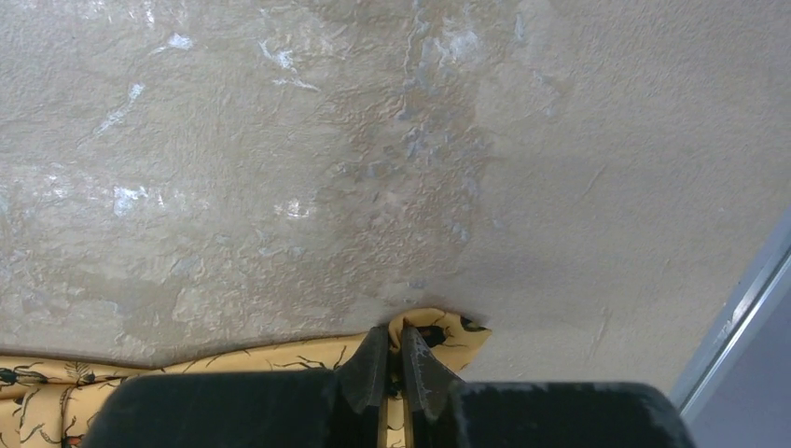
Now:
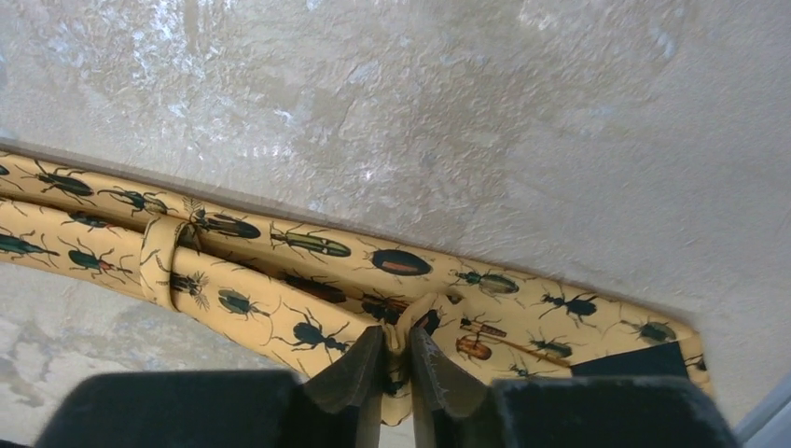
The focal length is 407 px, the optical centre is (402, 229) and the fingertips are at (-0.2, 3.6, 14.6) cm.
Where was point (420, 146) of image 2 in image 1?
[256, 321]
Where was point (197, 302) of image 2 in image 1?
out of view
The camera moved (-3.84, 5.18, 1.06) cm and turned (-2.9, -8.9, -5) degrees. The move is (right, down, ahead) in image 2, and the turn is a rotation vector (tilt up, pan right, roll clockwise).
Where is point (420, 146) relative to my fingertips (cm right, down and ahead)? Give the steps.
Same point in image 1: (256, 321)
Lens distortion: small
Without the rotation = (256, 321) rotated by (2.9, 8.9, 5) degrees = (319, 286)
Shift in y = 286 − 146 = 140 px
Pixels from centre = 286 − 229 = 57 px
Depth = (focal length × move down − pixels from centre × move ahead) / shift = (407 × 5.18 − 57 × 1.06) / 140 = (2108.26 − 60.42) / 140 = 2047.84 / 140 = 14.6 cm
Right of the camera = (x − centre x) × depth / focal length = (420 − 402) × 14.6 / 407 = 0.6 cm
Down from the camera = (y − centre y) × depth / focal length = (146 − 229) × 14.6 / 407 = -3.0 cm
Offset = (right, down, depth) − fingertips = (0.6, -3.0, 14.6) − (-0.2, 3.6, 14.6) = (0.8, -6.6, 0.0) cm
Between the fingers? no
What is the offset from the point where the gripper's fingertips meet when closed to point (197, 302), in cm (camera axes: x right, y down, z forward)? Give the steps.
Same point in image 1: out of view, so can't triangulate
Depth ≈ 17.3 cm
Right of the camera = (x − centre x) × depth / focal length = (197 − 402) × 17.3 / 407 = -8.7 cm
Down from the camera = (y − centre y) × depth / focal length = (302 − 229) × 17.3 / 407 = 3.1 cm
Offset = (right, down, depth) − fingertips = (-8.7, 3.1, 17.3) − (-0.2, 3.6, 14.6) = (-8.5, -0.5, 2.7) cm
Between the fingers? no
